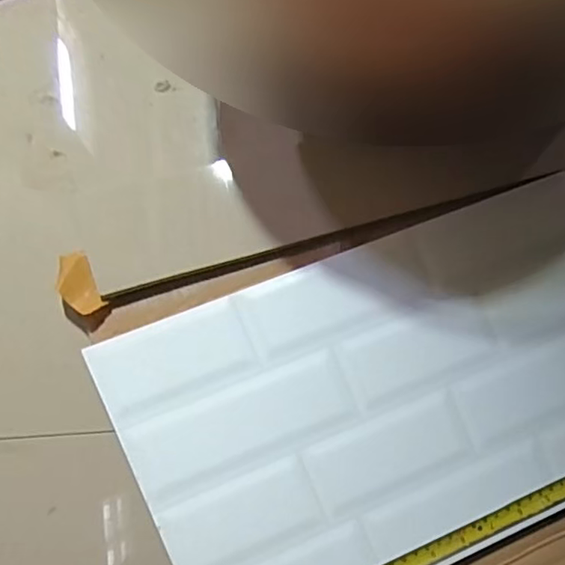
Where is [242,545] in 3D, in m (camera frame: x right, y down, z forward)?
(-0.029, 0.189, 0.367)

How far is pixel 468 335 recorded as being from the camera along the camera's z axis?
404mm

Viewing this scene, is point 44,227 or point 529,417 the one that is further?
point 44,227

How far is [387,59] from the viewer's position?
17.45 inches

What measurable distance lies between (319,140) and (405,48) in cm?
9.2

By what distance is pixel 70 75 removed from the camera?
474mm

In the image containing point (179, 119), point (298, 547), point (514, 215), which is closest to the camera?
point (298, 547)

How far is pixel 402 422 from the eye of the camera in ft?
1.271

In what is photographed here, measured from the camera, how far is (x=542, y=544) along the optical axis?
37.7 cm

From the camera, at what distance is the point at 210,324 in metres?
0.406

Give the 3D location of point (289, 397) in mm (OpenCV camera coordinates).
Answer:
(6, 86, 391)

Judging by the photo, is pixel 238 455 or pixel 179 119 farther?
pixel 179 119

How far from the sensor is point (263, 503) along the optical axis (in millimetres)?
374

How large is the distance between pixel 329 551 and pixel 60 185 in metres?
0.338

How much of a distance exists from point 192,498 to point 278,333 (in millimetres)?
133

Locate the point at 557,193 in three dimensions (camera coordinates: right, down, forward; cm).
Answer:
(22.2, -7.1, 42.6)

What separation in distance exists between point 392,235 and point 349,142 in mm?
86

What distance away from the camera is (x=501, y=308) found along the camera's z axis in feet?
1.343

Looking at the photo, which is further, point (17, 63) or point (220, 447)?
point (17, 63)

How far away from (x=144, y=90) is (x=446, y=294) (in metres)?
0.280

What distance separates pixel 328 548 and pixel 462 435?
0.434 ft

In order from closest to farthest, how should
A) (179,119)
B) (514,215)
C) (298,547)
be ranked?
(298,547) → (514,215) → (179,119)

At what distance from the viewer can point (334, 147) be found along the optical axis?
459 mm
